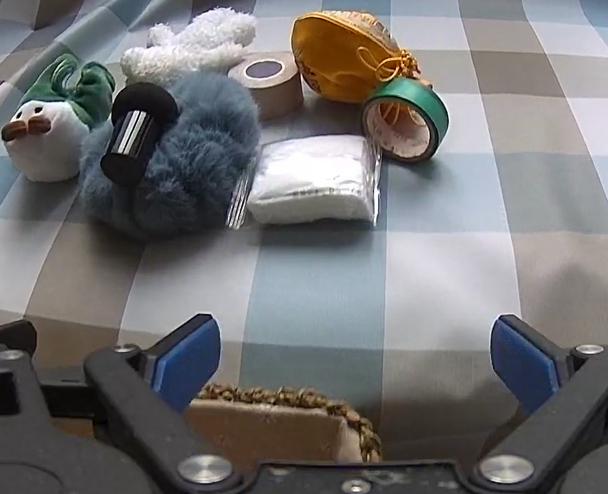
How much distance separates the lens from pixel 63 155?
0.928 feet

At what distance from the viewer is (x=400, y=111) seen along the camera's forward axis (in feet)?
0.914

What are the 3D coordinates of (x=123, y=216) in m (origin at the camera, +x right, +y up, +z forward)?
(-0.091, 0.014, 0.249)

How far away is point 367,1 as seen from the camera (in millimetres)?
420

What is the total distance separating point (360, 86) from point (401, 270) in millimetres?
110

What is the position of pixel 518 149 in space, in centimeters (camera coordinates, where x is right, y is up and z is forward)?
(12.6, 5.6, 28.0)

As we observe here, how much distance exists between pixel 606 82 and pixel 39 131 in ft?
1.254

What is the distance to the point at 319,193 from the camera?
242 mm

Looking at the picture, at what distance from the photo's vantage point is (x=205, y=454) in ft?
0.226

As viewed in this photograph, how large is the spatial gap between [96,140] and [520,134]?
251mm

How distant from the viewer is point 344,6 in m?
0.420

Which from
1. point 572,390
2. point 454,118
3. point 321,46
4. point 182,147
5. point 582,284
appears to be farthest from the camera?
point 454,118

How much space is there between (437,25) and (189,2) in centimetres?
23.2

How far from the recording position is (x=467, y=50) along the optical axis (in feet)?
1.180

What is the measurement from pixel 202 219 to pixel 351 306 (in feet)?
0.282

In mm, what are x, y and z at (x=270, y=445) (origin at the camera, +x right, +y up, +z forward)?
(-16, -86, 211)

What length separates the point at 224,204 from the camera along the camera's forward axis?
255mm

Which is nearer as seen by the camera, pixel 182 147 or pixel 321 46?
pixel 182 147

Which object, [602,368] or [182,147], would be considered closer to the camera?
[602,368]

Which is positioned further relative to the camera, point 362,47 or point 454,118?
point 454,118

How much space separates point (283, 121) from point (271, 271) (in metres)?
0.118

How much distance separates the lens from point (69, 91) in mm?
288

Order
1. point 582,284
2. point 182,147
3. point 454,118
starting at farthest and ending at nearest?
point 454,118, point 182,147, point 582,284
